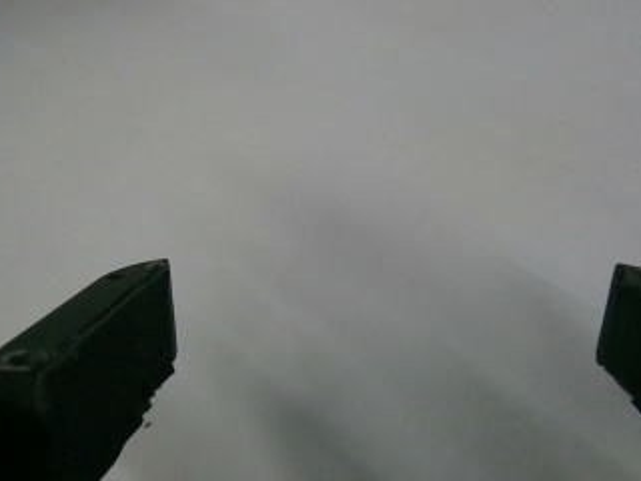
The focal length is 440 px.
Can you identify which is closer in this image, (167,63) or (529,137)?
(529,137)

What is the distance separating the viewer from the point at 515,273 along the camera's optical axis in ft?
0.44

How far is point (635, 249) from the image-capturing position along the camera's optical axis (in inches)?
5.34

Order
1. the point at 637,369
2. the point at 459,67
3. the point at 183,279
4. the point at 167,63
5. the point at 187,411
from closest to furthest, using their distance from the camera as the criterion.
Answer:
the point at 637,369 → the point at 187,411 → the point at 183,279 → the point at 459,67 → the point at 167,63

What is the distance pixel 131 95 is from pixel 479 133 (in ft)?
0.52

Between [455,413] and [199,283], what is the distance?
8.7 centimetres

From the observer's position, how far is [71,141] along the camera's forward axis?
0.625 feet

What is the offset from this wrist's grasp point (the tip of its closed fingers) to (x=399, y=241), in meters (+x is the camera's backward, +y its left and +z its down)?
(-0.034, -0.012, -0.006)

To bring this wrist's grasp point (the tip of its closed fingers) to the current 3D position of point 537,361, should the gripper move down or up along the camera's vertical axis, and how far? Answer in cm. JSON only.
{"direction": "down", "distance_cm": 2.7}

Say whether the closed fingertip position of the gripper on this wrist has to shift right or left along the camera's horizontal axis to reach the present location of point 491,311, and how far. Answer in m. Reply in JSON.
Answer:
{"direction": "right", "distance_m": 0.037}

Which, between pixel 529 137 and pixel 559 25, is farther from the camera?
pixel 559 25

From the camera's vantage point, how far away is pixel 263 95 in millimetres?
198

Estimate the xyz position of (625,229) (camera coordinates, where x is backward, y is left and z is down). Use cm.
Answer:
(-14.0, -10.3, -0.4)

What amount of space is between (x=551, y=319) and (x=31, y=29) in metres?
0.30

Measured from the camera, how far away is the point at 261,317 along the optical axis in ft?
0.44

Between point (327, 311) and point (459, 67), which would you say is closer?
point (327, 311)

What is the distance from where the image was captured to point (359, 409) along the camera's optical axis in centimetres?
11.6

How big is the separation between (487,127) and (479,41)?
0.06 metres

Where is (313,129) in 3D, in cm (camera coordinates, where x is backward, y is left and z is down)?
(-18.2, 0.3, -4.6)

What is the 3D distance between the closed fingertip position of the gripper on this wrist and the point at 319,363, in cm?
3.5

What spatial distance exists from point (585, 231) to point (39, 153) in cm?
21.5

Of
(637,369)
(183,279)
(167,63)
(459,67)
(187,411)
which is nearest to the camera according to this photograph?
(637,369)

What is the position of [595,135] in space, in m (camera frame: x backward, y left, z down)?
(-0.166, -0.109, -0.042)

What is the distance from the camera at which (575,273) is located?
13.3 cm

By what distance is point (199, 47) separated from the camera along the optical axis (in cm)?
22.5

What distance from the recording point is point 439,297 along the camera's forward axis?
0.436 feet

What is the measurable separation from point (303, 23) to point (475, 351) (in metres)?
0.19
